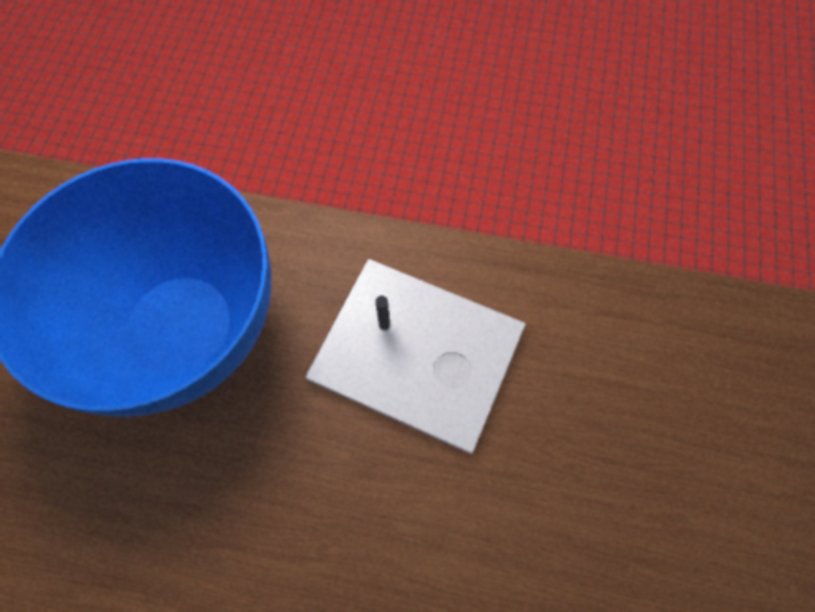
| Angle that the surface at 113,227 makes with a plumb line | 27° |
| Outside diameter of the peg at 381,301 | 1.4cm |
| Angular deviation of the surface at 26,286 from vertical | 13° |
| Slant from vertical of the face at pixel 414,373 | 90° |
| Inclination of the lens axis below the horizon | 67° |
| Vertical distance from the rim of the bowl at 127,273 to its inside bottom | 12.8cm |
